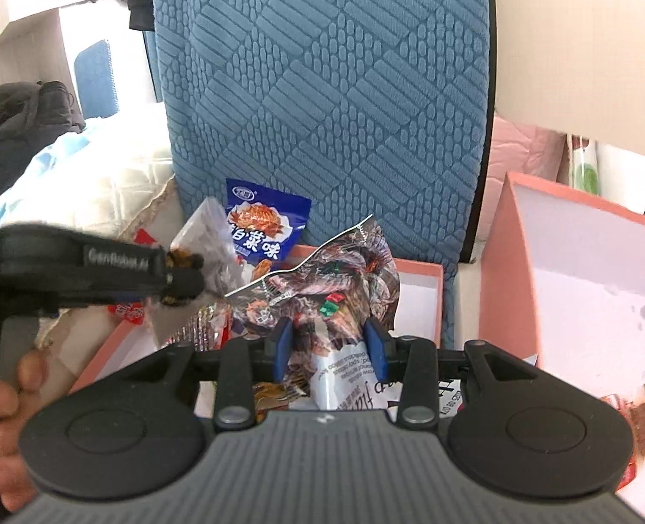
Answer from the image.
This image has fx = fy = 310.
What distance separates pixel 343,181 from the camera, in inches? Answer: 13.2 in.
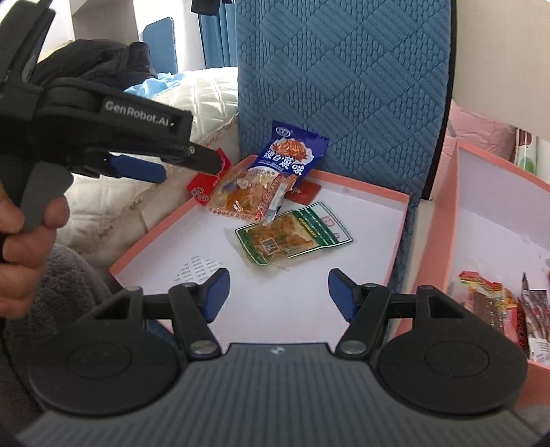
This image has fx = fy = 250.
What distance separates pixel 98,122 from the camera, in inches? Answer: 3.4 in.
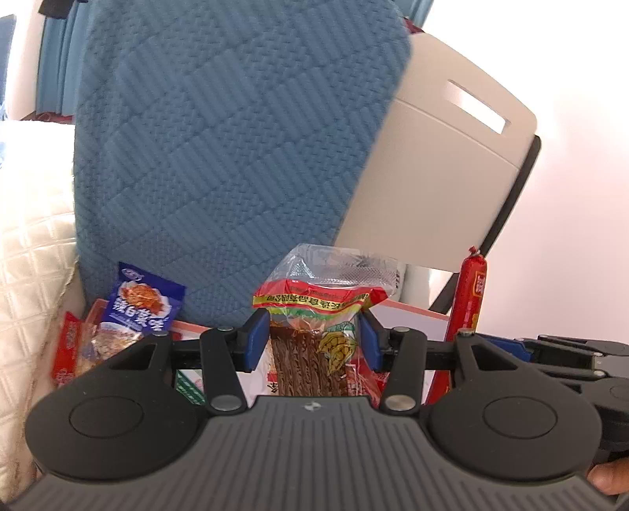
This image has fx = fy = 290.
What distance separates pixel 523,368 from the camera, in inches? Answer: 2.6 in.
